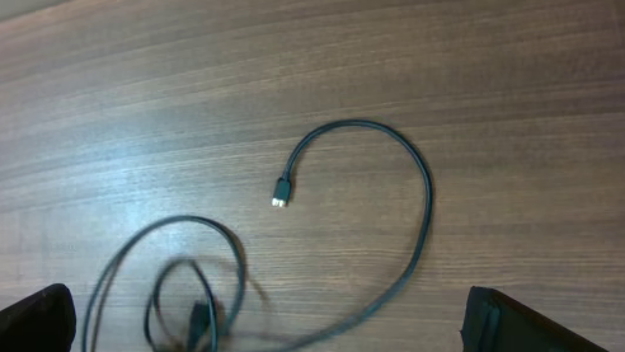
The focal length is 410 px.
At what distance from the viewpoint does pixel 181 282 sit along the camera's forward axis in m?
0.426

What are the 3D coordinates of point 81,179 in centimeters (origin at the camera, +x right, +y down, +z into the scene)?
(-27.8, 0.5, 47.3)

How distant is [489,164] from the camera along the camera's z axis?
37.6 centimetres

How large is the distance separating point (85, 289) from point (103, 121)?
0.647 feet

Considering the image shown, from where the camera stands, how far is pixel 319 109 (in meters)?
0.418

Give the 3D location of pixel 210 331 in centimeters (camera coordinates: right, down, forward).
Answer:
(-10.3, 15.6, 41.3)

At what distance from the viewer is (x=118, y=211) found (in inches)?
17.92

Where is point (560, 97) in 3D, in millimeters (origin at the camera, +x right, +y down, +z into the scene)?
(213, -68, 370)

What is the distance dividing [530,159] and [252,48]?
29.2 cm

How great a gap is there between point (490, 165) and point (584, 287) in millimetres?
117

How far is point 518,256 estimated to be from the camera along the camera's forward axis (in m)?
0.362

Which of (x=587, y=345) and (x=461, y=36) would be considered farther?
(x=461, y=36)

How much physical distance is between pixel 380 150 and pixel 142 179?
264 millimetres

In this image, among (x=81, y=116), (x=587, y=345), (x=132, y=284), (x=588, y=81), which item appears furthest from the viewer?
(x=81, y=116)

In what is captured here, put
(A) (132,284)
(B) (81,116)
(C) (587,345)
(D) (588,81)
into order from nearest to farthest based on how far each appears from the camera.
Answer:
(C) (587,345) < (D) (588,81) < (A) (132,284) < (B) (81,116)

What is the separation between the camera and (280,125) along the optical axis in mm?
425

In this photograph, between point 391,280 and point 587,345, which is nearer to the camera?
point 587,345

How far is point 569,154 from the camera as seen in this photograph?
36.3cm

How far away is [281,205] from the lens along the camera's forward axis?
411mm

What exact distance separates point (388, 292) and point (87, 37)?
1.554 feet

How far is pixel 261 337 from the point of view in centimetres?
40.1

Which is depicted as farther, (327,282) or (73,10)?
(73,10)

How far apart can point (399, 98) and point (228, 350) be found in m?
0.297
